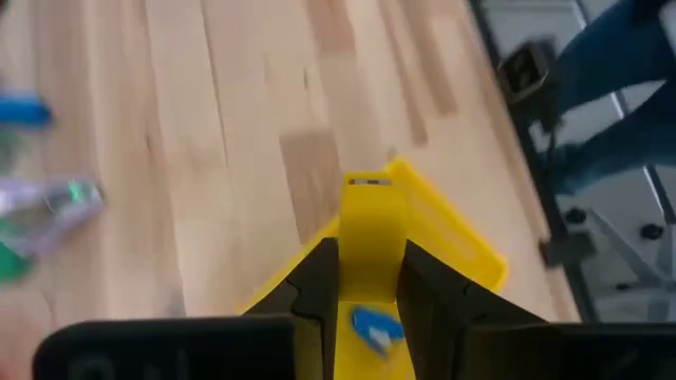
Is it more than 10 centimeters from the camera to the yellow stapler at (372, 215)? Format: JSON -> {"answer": false}
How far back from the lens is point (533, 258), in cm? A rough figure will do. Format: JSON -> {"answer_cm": 31}
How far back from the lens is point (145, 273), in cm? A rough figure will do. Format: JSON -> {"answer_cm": 23}
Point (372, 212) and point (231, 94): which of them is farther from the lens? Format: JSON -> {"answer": "point (231, 94)"}
